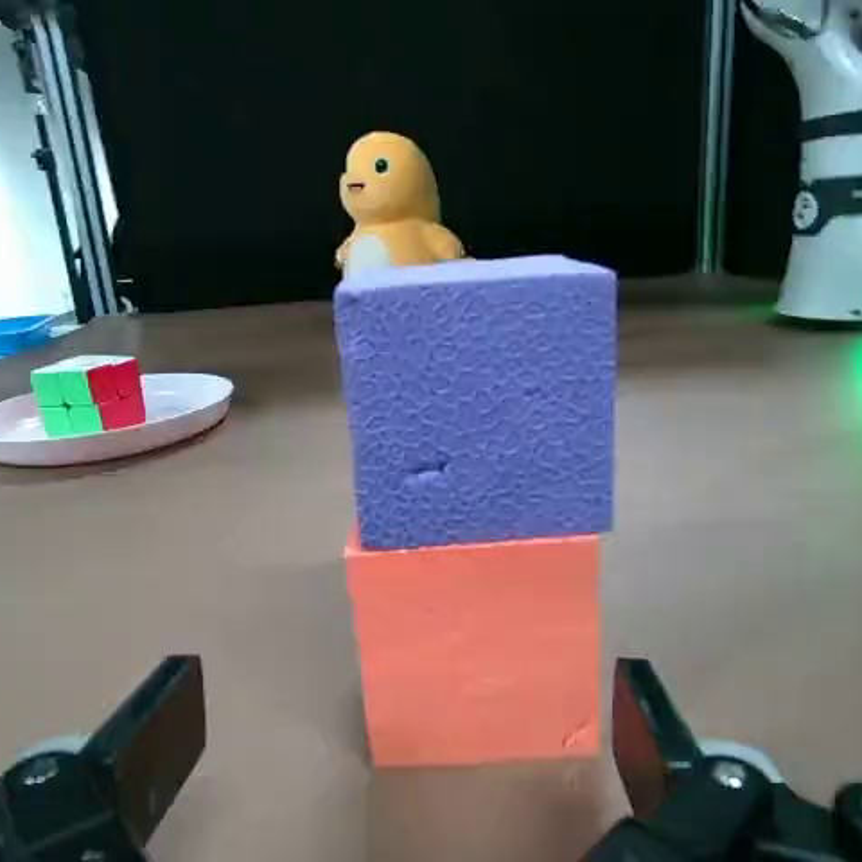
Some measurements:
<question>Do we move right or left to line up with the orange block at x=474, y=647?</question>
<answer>Right, no doubt.</answer>
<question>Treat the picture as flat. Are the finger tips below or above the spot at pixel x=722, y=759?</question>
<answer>The finger tips appear above the spot at pixel x=722, y=759 in the picture.</answer>
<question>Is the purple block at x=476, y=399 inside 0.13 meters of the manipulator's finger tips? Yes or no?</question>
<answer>Yes.</answer>
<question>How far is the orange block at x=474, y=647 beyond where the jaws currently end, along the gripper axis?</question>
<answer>15 millimeters.</answer>
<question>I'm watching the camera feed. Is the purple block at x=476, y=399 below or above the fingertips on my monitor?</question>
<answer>In the picture, the purple block at x=476, y=399 is above the fingertips.</answer>
